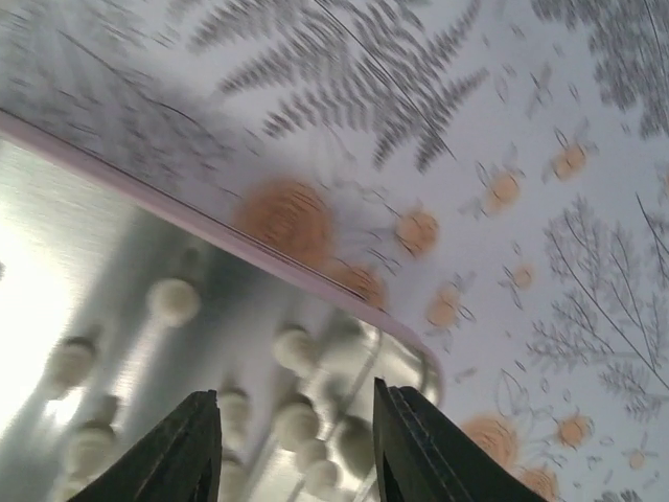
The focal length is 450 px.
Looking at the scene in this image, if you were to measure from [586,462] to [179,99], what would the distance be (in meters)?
0.26

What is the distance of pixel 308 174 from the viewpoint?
0.17 m

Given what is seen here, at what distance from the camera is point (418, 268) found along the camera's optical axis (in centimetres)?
19.4

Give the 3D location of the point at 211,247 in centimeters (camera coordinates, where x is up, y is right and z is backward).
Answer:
(0.1, -4.6, -16.3)

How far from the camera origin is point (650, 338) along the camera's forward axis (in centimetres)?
23.9

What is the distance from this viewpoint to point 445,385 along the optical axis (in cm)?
20.8

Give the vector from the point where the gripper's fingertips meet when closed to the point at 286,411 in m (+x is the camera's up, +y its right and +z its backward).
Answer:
(-0.030, -0.013, -0.084)

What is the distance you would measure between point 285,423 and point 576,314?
0.484 ft

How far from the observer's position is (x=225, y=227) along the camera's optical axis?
0.537 feet

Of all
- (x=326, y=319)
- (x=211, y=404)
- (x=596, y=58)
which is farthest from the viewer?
(x=596, y=58)

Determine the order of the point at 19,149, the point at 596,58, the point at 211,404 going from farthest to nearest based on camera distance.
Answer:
the point at 596,58
the point at 19,149
the point at 211,404

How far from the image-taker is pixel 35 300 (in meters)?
0.15

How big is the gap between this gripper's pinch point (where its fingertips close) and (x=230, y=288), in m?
0.08

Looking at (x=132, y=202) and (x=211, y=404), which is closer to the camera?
(x=211, y=404)

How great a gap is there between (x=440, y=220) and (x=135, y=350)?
0.436 ft

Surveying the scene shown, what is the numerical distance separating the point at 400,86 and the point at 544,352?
5.57 inches

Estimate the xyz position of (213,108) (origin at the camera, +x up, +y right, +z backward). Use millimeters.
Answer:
(52, -44, -160)

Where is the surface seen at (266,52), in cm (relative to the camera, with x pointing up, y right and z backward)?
(7.2, -2.5, -16.2)

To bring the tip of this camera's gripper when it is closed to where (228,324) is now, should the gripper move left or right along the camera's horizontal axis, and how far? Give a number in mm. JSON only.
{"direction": "left", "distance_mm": 35}

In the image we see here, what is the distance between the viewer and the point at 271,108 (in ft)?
0.54

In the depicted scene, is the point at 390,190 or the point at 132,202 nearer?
the point at 132,202

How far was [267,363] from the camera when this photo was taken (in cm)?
17.6

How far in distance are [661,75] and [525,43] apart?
0.07 m

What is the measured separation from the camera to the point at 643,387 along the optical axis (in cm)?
24.3

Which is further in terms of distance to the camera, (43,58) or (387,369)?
(387,369)

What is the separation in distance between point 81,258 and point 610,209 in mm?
228

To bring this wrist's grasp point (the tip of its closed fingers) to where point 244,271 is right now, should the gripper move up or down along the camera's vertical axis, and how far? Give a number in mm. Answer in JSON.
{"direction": "up", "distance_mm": 27}
